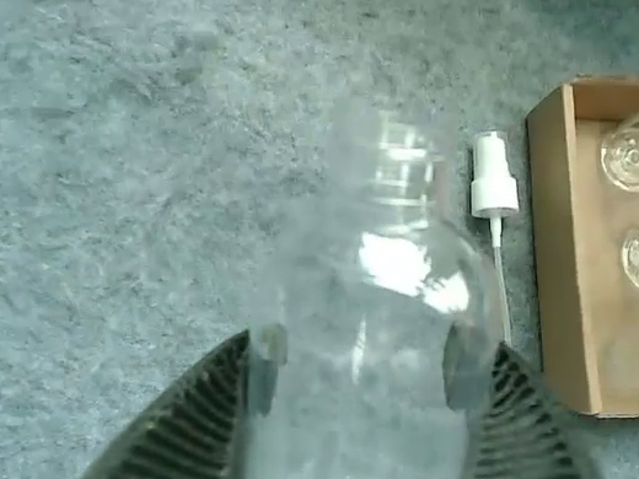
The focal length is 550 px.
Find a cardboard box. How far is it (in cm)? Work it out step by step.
Pixel: (551, 259)
Opposite edges: (629, 77), (629, 416)
Size in pixels = 416 - 77 = 339 px
Physical size ≈ 15.8 cm
Distance = focal length * physical size / size in pixels = 550 * 15.8 / 339 = 25.6 cm
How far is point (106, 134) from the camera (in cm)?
26.5
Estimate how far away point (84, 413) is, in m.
0.24
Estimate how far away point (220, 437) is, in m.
0.09
